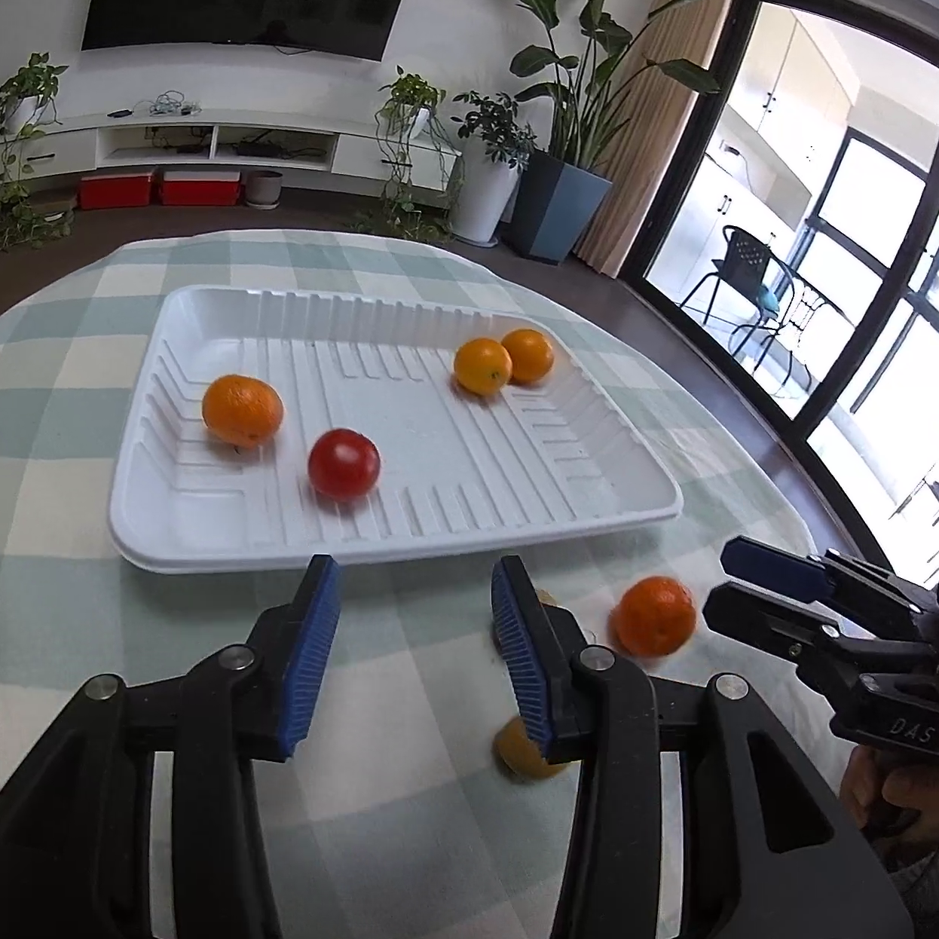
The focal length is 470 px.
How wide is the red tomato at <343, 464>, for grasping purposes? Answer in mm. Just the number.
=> 30
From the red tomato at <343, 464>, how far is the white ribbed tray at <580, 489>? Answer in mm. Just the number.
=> 136
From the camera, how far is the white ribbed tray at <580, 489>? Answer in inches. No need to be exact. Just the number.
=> 10
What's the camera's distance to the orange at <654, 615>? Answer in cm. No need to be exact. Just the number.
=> 17
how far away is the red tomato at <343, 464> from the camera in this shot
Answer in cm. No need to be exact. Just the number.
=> 18
